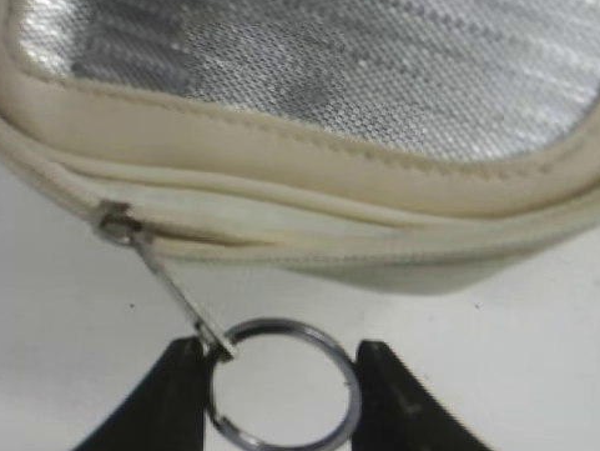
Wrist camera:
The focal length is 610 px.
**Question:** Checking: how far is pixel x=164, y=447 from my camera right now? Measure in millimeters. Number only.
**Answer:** 81

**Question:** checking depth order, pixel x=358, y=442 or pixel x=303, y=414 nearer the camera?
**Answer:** pixel x=358, y=442

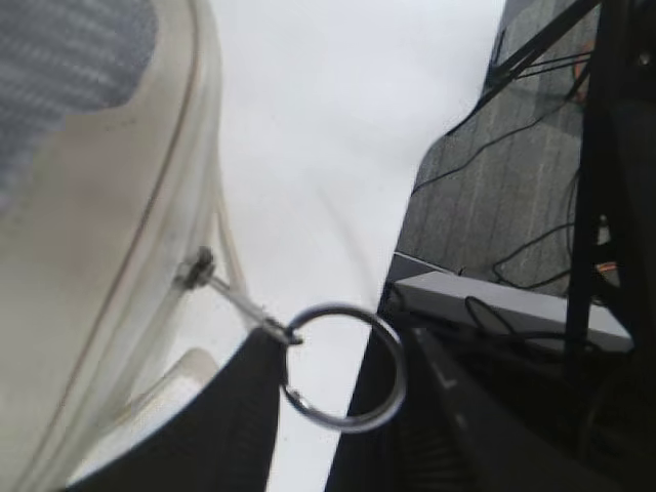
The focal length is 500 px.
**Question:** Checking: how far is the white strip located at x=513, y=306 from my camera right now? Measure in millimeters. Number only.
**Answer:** 613

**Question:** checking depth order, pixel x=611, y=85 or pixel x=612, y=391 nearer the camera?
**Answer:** pixel x=611, y=85

